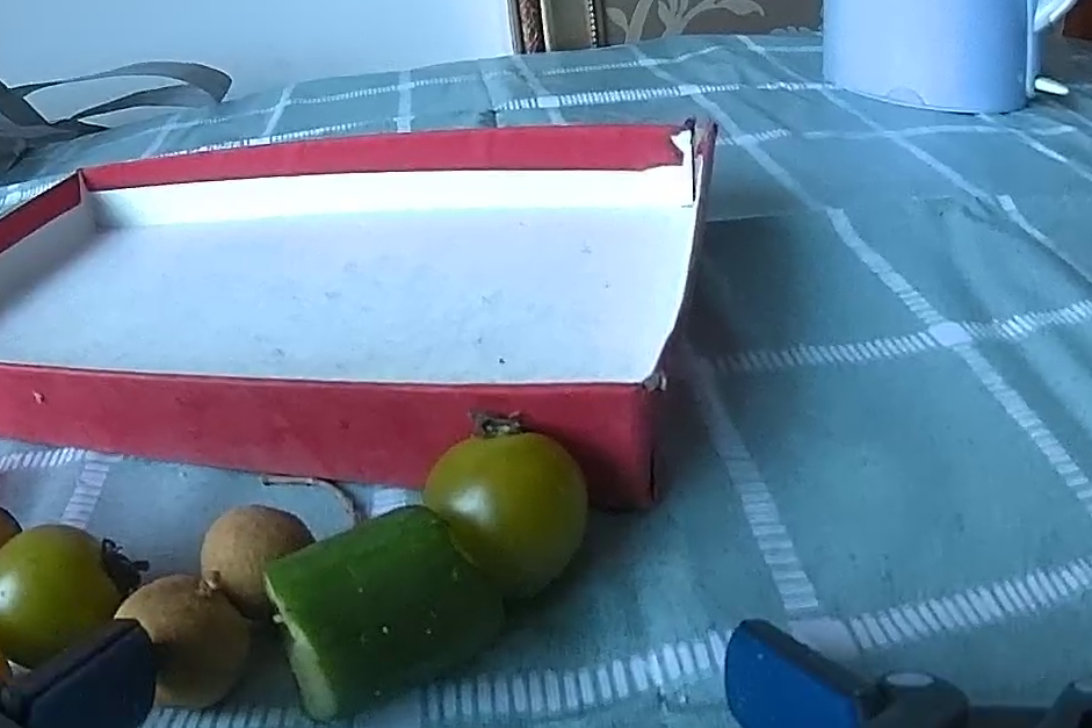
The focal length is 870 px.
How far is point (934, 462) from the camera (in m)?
0.199
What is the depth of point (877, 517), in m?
0.187
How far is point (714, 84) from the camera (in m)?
0.514
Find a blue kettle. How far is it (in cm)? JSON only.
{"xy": [937, 5], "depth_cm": 42.2}
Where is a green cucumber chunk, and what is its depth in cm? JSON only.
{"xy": [383, 607], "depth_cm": 15.4}
